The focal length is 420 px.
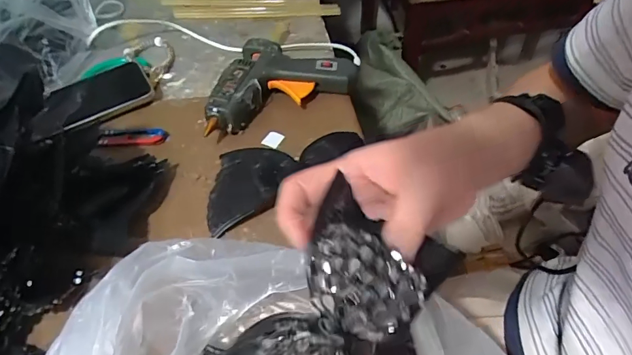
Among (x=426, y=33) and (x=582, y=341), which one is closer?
(x=582, y=341)

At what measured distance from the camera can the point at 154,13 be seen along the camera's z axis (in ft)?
2.366

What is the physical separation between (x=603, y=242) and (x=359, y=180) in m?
0.187

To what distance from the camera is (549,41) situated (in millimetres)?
1734

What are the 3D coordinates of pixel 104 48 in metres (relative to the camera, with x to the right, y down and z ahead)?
(-0.329, -0.201, 0.652)

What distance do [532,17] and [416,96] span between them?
1.663 feet

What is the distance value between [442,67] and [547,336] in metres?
1.521

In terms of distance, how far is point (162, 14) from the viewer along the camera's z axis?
0.708m

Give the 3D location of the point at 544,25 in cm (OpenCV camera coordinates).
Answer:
(74.8, -50.0, 137.8)

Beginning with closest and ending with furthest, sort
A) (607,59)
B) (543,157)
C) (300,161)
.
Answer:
(607,59), (543,157), (300,161)

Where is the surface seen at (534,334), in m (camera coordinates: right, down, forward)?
(0.203, 0.146, 0.390)

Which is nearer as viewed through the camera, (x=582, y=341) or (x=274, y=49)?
(x=582, y=341)

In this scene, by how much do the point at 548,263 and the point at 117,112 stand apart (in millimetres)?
538

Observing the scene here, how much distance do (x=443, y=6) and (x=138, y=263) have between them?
1188 mm

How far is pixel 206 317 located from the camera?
1.114 ft

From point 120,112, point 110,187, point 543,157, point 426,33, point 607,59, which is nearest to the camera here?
point 607,59

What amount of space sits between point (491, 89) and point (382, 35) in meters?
0.518

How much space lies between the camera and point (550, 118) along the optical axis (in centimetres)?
32.9

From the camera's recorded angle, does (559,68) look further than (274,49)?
No

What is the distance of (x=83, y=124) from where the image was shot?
0.510 metres

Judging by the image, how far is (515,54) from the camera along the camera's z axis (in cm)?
170.6

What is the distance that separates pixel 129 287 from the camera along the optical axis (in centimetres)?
29.0

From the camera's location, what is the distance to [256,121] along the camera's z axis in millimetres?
520
